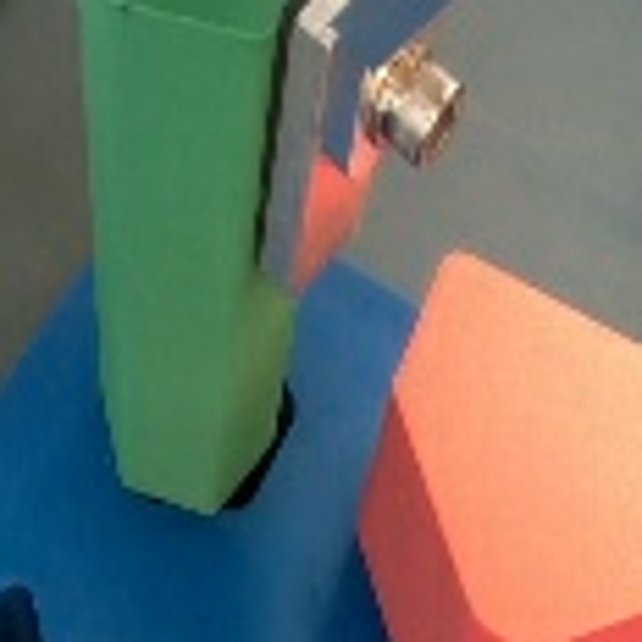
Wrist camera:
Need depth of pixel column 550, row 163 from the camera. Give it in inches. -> 12.6 inches
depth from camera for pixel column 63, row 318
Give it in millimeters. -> 208 millimeters
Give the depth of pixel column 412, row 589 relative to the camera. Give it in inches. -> 6.2 inches
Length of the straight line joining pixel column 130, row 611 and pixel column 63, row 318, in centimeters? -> 6.0 centimeters
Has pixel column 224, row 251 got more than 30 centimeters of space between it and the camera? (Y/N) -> N
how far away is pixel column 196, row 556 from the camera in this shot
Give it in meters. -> 0.185 meters
